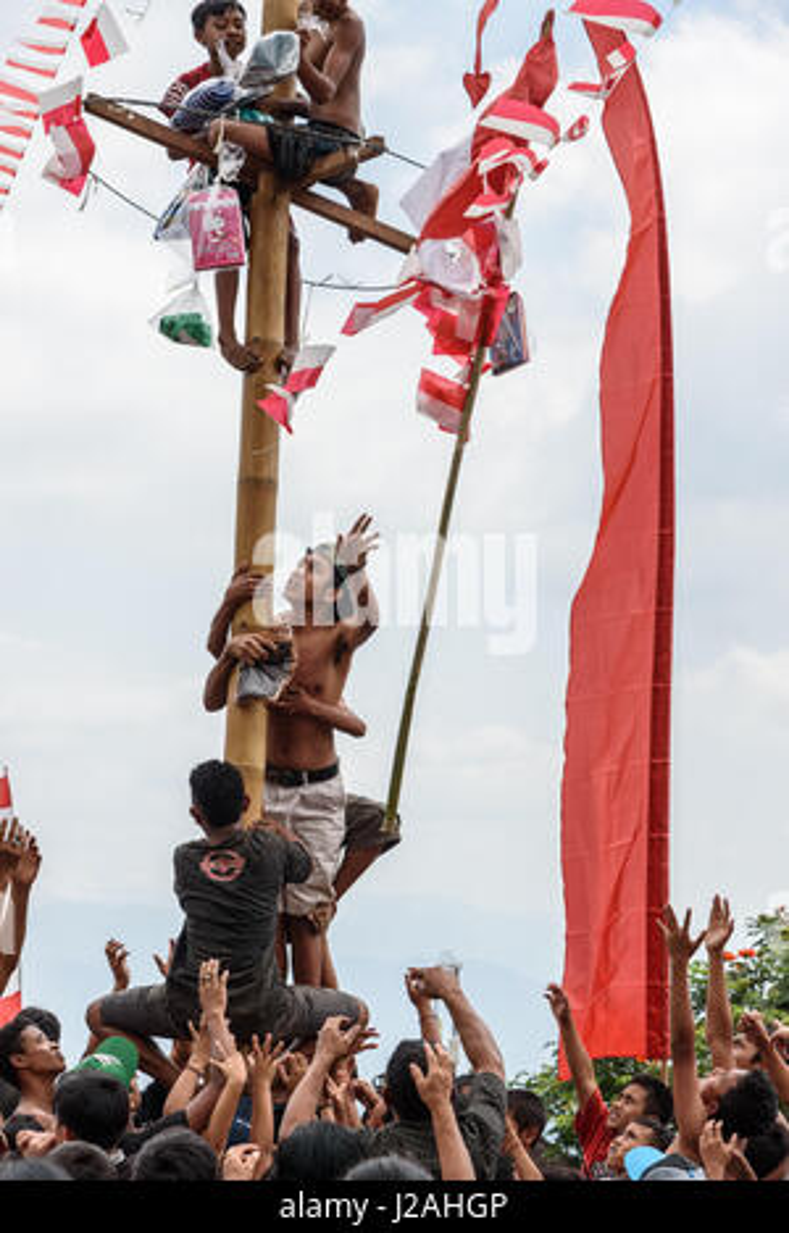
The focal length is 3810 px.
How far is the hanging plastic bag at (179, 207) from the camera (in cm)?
1643.7
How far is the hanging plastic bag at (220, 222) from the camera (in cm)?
1596.9
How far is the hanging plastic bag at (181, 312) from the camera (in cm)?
1606.2
